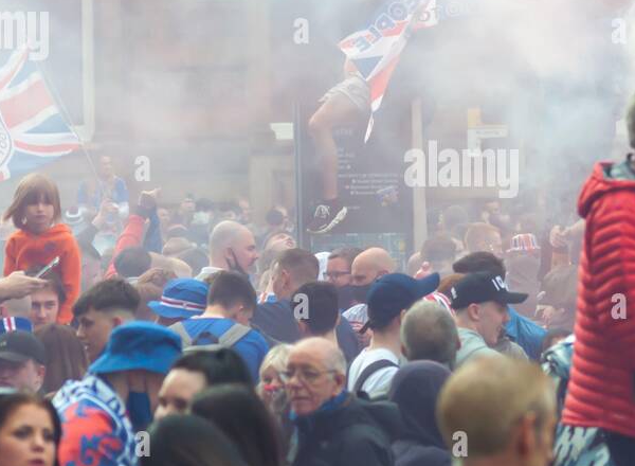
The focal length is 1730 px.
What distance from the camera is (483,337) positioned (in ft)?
19.4

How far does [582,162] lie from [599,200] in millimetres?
10395

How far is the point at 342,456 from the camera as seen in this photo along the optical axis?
4174 millimetres

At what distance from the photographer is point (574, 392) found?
13.6 feet

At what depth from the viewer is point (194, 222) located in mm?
14471

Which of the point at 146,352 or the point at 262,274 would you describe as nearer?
the point at 146,352

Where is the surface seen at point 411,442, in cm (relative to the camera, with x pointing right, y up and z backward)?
(26, -58, -480)

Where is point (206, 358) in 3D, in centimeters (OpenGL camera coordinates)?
(-23, -26, -365)

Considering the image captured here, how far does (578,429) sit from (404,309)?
128 cm

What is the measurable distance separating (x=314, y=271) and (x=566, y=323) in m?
1.36

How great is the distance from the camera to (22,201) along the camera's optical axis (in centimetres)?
649

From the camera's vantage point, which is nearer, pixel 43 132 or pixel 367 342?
pixel 367 342

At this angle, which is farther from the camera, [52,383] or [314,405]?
[52,383]

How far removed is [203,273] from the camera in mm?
8428

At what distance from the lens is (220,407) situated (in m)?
3.22

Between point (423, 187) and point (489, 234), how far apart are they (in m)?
4.31

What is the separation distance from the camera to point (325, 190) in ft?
36.0

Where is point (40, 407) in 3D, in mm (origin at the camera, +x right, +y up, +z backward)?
(-531, -335, -3383)

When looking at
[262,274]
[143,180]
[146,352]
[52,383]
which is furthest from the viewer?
[143,180]

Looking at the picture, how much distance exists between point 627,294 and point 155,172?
476 inches

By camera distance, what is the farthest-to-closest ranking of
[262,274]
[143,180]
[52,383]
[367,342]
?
[143,180]
[262,274]
[367,342]
[52,383]

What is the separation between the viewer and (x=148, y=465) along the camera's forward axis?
3111 millimetres

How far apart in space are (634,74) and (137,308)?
397 inches
